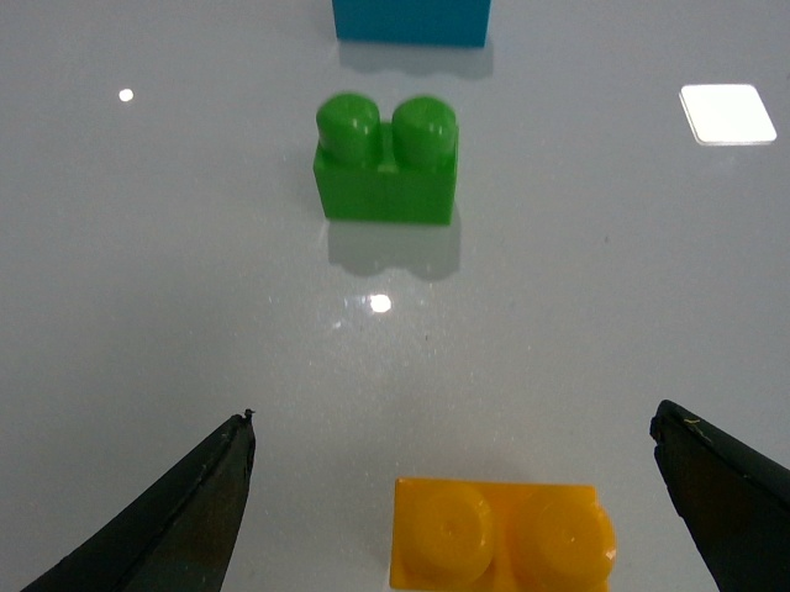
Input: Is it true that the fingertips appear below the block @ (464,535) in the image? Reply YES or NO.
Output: NO
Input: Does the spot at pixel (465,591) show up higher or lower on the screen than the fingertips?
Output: lower
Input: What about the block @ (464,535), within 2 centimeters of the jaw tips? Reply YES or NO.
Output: NO
